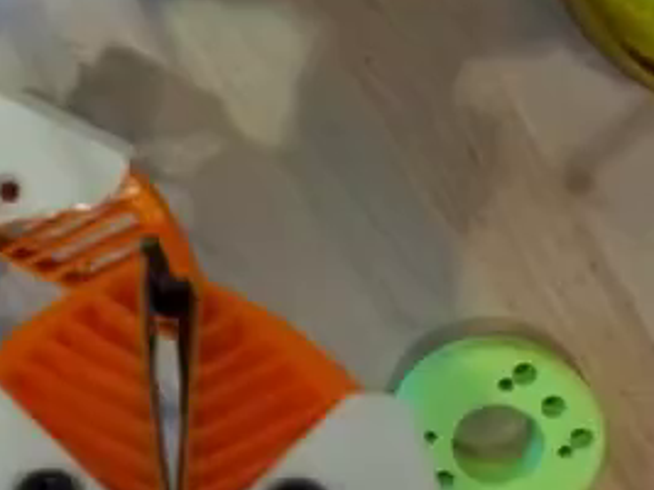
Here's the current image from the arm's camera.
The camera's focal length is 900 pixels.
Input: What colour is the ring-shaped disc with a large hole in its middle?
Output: The ring-shaped disc is light green.
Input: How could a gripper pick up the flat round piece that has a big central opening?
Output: Put one finger into the central opening and the other outside the rim, then close gently on the ring.
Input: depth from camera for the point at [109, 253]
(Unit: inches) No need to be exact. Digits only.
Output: 9
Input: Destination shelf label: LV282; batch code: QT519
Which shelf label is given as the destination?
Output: The destination shelf label is LV282.
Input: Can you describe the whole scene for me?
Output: Ribbed gripper fingers with pale mounts reach in from the left and bottom over a wood-look surface. A flat round piece with several holes lies at the lower right, and part of a rounded yellowish object shows in the top right corner. The picture is somewhat blurry, with soft shadows on the surface.
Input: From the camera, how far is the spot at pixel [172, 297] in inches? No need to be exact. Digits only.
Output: 7
